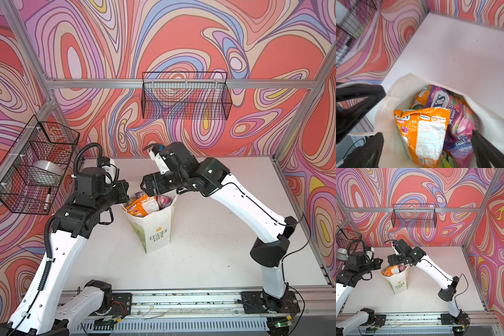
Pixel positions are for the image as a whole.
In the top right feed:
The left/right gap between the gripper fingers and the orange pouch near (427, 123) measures 0.5 centimeters to the right.
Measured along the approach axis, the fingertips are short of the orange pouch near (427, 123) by 7.5 centimeters.
